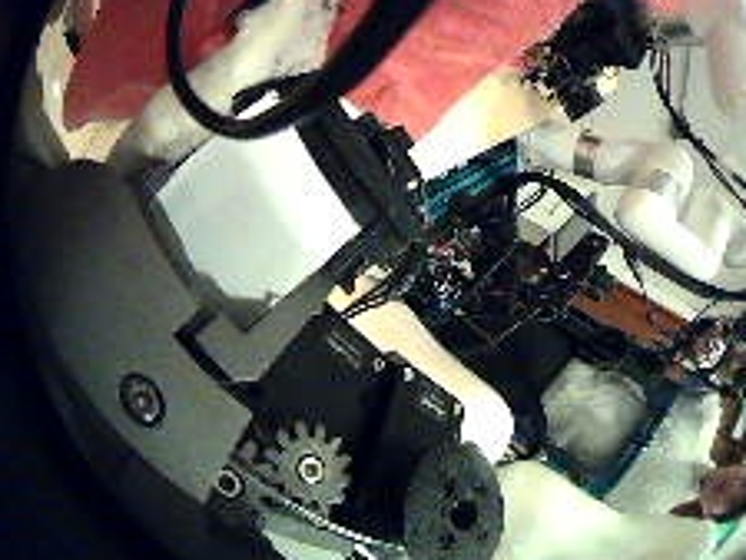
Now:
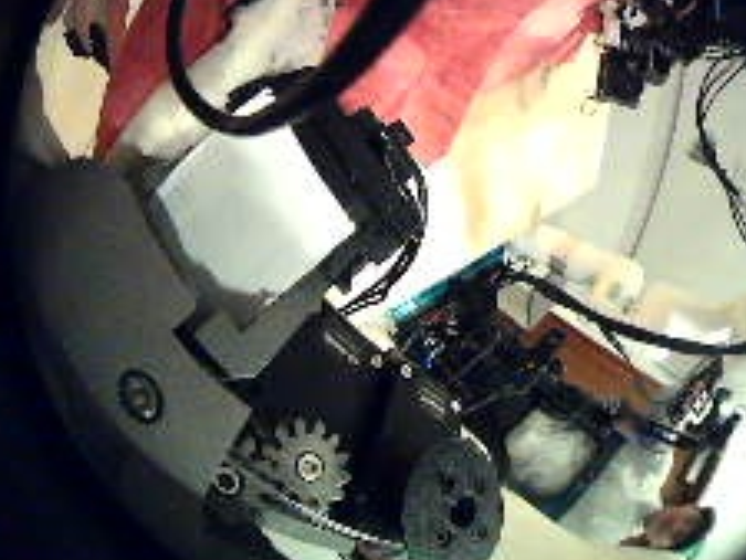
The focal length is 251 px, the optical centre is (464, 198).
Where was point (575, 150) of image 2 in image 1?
hidden
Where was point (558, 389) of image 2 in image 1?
[595, 333]
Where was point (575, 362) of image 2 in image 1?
[609, 310]
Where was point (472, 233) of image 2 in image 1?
[468, 113]
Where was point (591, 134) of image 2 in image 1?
hidden
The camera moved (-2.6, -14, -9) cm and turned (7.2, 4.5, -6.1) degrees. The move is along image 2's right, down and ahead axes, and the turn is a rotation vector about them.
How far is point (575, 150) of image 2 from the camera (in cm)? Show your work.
Same point in image 1: hidden, so can't triangulate
Depth by eye ≈ 59.9 cm
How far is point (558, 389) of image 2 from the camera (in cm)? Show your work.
Same point in image 1: (595, 333)
Lens distortion: too large to triangulate
Depth by eye ≈ 66.9 cm
